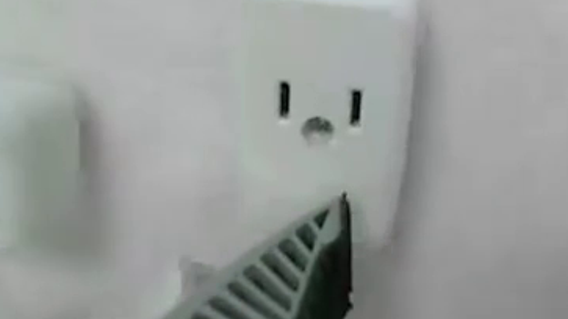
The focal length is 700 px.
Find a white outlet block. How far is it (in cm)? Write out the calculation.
Location: (326, 103)
Endpoints: (238, 91), (411, 109)
Size in the image = sqrt((411 - 238)^2 + (109 - 91)^2) = 174 px
True size ≈ 3.1 cm
Distance = focal length * true size / size in the image = 700 * 3.1 / 174 = 12.5 cm
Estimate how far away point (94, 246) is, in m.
0.156
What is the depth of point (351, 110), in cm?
12.6
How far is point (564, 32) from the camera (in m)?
0.136
